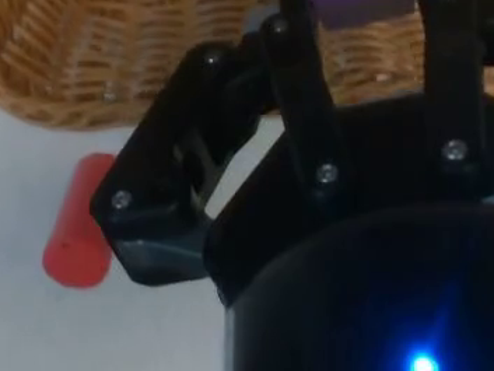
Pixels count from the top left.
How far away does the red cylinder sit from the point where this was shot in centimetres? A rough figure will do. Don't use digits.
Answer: thirty-seven centimetres
